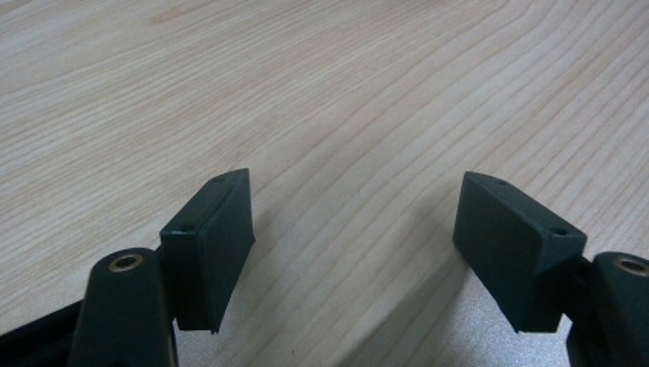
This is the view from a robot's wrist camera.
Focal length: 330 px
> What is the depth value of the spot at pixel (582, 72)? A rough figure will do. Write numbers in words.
One hundred fifty-one millimetres
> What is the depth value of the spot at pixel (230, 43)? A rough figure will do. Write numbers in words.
One hundred sixty-three millimetres
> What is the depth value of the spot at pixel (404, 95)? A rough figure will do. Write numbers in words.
One hundred forty-five millimetres
